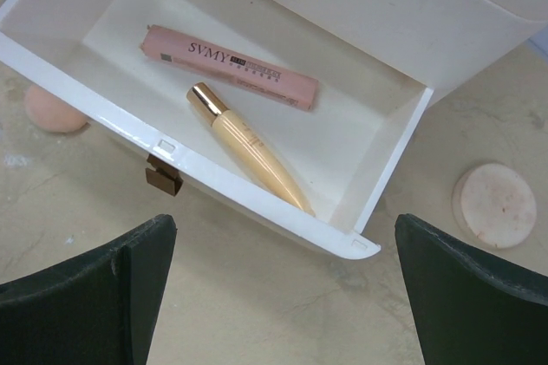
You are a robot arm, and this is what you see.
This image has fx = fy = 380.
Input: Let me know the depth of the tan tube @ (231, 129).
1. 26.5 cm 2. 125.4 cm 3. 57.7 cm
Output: 1
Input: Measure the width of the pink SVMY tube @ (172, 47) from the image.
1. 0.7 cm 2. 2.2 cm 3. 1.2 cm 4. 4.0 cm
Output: 2
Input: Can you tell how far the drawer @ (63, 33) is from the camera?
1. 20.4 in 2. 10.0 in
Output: 2
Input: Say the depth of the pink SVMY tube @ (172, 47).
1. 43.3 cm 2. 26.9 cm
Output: 2
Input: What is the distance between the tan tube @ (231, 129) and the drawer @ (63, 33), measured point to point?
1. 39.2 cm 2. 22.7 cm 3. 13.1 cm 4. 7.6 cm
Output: 3
